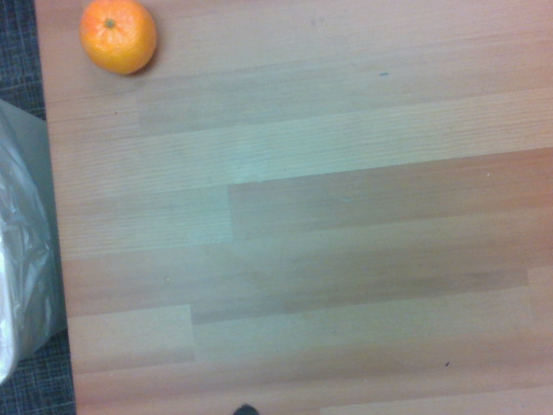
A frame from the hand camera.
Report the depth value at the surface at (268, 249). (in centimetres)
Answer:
I'd say 45.1 cm.
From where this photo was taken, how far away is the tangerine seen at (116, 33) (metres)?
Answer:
About 0.421 m.
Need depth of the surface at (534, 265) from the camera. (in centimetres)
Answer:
Looks like 44.4 cm.
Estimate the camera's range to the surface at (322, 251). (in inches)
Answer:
That's 17.7 in.
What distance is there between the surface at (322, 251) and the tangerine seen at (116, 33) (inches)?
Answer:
~8.7 in
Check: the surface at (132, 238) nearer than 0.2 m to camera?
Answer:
nope
